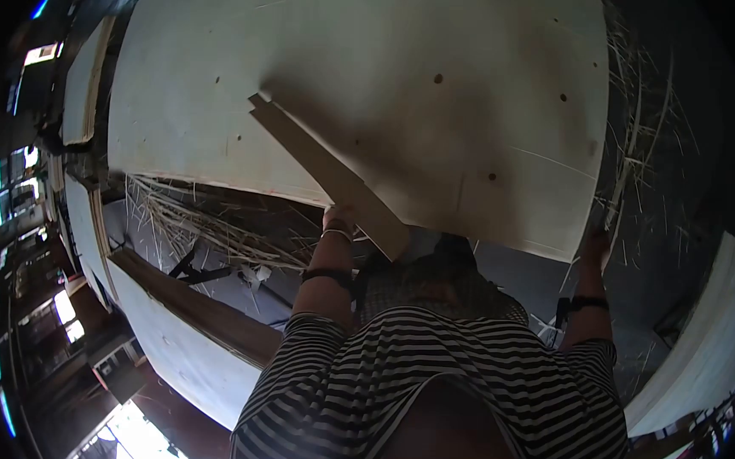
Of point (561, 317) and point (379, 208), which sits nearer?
point (561, 317)

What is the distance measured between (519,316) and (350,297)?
0.489 m

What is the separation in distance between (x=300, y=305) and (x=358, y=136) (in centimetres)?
41.1

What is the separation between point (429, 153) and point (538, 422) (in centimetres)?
55.3

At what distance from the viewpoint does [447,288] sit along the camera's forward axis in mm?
602

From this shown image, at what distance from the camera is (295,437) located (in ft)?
0.461

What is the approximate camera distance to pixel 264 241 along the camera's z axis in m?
1.488

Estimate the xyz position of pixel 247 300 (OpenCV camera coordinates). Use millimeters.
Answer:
(-883, 512, 1733)

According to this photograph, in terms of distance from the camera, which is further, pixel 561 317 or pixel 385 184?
pixel 385 184

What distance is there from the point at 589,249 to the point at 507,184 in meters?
0.253

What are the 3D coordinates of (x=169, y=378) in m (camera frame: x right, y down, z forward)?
(-1.596, 1.154, 1.389)

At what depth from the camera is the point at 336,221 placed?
0.535 m

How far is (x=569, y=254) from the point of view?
21.44 inches

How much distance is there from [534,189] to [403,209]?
0.330 meters

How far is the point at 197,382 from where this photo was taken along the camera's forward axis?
3.679ft

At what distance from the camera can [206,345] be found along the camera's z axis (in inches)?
36.44

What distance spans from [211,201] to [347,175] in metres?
1.293

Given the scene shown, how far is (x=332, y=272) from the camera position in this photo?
1.513 feet

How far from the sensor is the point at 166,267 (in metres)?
2.000

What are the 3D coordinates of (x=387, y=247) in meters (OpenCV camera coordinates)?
(0.048, 0.042, 0.612)
